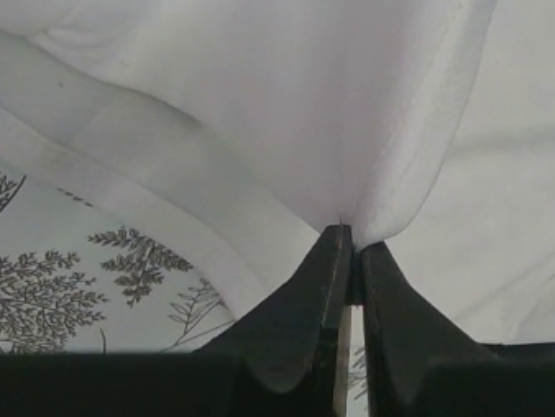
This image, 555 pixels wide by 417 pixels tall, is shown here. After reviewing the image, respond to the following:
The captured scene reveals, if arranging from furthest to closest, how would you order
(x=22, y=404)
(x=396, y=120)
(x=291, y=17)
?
1. (x=291, y=17)
2. (x=396, y=120)
3. (x=22, y=404)

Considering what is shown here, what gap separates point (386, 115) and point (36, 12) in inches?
3.58

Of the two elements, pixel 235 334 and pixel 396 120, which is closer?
pixel 235 334

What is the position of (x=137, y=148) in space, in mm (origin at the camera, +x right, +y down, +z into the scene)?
(-42, -19, 203)

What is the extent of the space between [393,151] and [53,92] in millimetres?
97

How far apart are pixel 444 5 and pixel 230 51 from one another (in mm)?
67

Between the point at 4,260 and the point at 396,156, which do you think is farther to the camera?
the point at 4,260

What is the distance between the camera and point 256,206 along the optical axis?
22.7cm

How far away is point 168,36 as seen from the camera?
0.182 metres

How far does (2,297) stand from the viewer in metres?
0.220

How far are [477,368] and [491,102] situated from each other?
0.202m

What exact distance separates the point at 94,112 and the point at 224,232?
62mm

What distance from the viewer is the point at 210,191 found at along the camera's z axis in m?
0.219

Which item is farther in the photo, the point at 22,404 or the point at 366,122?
the point at 366,122

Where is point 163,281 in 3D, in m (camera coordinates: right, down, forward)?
(-0.039, 0.025, 0.234)

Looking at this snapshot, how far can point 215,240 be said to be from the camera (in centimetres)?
23.0

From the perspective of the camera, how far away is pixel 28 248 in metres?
0.212

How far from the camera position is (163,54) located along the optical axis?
0.185m

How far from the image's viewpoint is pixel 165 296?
9.38 inches

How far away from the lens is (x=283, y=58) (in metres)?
0.179

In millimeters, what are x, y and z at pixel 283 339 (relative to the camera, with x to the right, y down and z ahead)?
(1, 17, 84)

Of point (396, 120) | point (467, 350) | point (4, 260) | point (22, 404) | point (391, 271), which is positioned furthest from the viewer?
point (4, 260)

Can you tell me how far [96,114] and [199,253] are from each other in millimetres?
63
